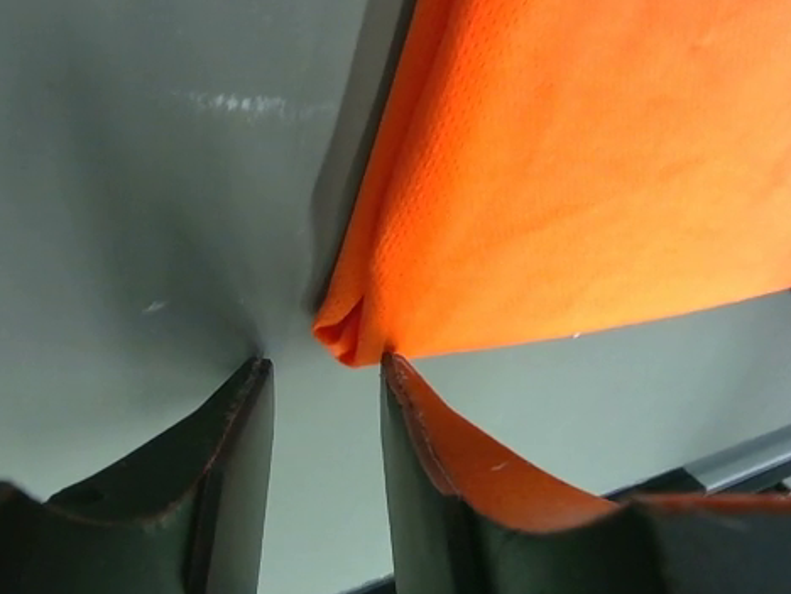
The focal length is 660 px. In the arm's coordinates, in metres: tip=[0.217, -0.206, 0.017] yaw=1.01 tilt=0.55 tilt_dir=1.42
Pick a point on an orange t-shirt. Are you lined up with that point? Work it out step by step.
Orange t-shirt: at (354, 329)
Spot straight below the gripper: (309, 351)
Offset right in the picture ≈ 0.008 m
Offset up in the picture ≈ 0.008 m
Picture right, in the arm's axes = (cos(yaw), sin(yaw)) = (cos(1.01), sin(1.01)) = (0.532, 0.847)
Picture up, in the arm's axes = (-sin(yaw), cos(yaw)) = (-0.847, 0.532)
Move = offset right × picture right + offset up × picture up = 0.008 × (0.532, 0.847) + 0.008 × (-0.847, 0.532) = (-0.003, 0.011) m
Goal = tip + move = (0.217, -0.206) + (-0.003, 0.011) = (0.214, -0.195) m
Length of the move = √((-0.003)² + 0.011²) = 0.011 m
Lined up (within 0.02 m)? 0.011 < 0.02, so yes
